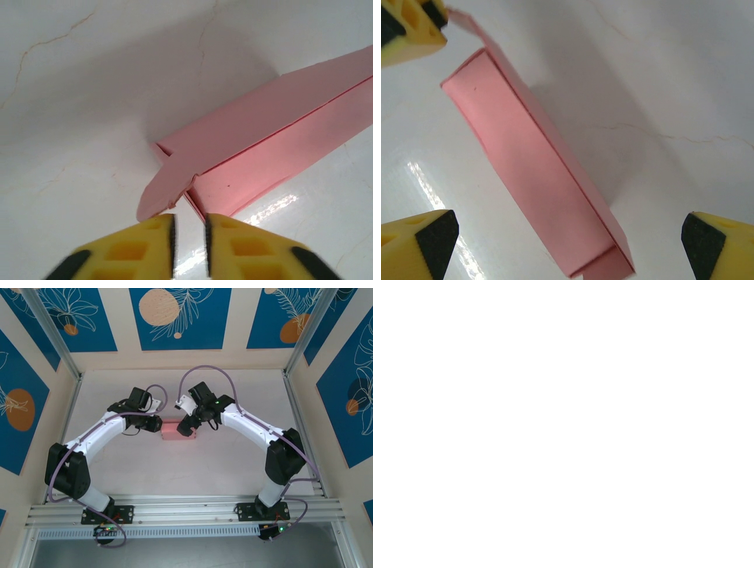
**Question:** What's the forward offset of the box seen at 532,169 from the fingertips along the tool axis? (Unit: millimetres)
**Answer:** 47 mm

**Question:** Are the gripper and the box seen at 532,169 aligned to within 10 mm? (Y/N)
**Answer:** N

